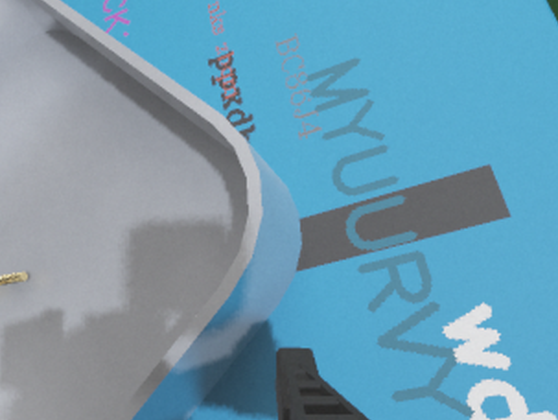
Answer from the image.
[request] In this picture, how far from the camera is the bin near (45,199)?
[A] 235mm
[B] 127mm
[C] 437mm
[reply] A
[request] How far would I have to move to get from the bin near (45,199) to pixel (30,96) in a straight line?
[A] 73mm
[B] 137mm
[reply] A
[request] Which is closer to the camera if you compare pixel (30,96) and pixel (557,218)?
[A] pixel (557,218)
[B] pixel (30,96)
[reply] A
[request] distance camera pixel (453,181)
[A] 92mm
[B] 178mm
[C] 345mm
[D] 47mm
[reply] B
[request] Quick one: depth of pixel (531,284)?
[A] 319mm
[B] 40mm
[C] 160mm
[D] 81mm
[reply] C
